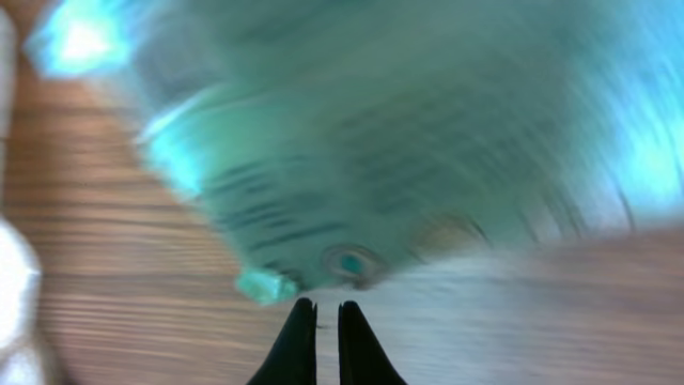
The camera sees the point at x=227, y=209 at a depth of 9.7cm.
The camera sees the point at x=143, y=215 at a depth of 10.4cm.
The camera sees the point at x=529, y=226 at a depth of 8.6cm.
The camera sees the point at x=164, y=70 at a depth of 8.2cm.
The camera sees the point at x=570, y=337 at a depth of 9.9cm.
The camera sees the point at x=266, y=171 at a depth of 8.8cm.
